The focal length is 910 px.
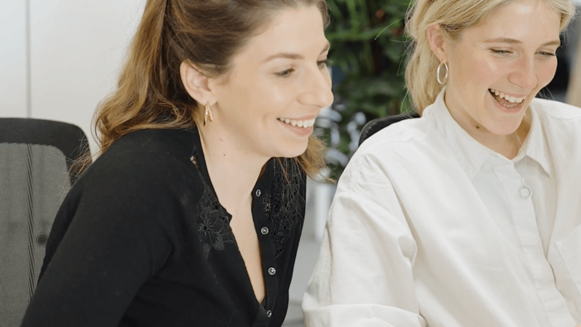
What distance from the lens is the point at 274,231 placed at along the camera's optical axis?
1.43 metres

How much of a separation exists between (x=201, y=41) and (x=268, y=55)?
99 millimetres

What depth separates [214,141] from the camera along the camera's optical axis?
1359 mm

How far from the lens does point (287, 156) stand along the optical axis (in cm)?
136

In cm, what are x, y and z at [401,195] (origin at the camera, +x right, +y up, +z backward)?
(17, -5, -143)

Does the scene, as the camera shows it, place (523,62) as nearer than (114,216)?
No

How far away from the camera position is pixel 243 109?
1.31 meters

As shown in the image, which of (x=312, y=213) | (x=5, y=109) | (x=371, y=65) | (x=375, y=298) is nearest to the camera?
(x=375, y=298)

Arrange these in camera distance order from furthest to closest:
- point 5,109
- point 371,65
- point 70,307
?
1. point 371,65
2. point 5,109
3. point 70,307

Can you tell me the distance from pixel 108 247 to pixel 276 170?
420 mm

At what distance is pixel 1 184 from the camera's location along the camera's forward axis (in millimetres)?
1578

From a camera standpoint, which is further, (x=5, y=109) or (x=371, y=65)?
(x=371, y=65)

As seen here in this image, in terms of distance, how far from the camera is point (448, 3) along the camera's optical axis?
152cm

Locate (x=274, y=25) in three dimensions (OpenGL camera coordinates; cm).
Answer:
(-2, 20, -130)

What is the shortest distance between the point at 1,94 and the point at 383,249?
104 cm

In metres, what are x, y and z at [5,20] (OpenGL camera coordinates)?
(-0.62, 0.31, -1.98)

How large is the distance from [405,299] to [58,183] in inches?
26.3

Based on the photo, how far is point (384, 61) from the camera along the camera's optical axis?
2.77 m

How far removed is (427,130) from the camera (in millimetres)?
1525

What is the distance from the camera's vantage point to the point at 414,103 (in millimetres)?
1714

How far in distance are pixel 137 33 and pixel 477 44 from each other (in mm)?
545

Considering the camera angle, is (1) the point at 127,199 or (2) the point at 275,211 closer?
(1) the point at 127,199

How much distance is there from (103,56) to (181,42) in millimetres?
794
